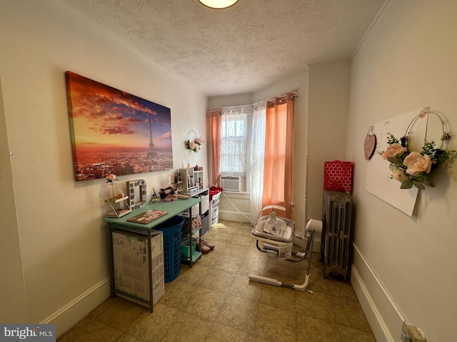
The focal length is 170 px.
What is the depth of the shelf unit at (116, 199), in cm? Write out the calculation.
Endpoints: (113, 181), (113, 218)
True size ≈ 36.3 cm
Size in the image = 218 - 181 = 37 px
Distance = focal length * true size / size in the image = 170 * 36.3 / 37 = 166.8 cm
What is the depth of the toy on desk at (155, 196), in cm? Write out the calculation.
Endpoints: (154, 188), (152, 203)
True size ≈ 19.5 cm
Size in the image = sqrt((154 - 152)^2 + (203 - 188)^2) = 15 px
Distance = focal length * true size / size in the image = 170 * 19.5 / 15 = 221.0 cm
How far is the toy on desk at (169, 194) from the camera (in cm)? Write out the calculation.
Endpoints: (158, 193), (176, 193)
True size ≈ 23.9 cm
Size in the image = 176 - 158 = 18 px
Distance = focal length * true size / size in the image = 170 * 23.9 / 18 = 225.7 cm
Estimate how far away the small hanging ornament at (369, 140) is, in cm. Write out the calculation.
Endpoints: (373, 125), (367, 160)
True size ≈ 33.0 cm
Size in the image = sqrt((373 - 367)^2 + (160 - 125)^2) = 36 px
Distance = focal length * true size / size in the image = 170 * 33.0 / 36 = 155.8 cm
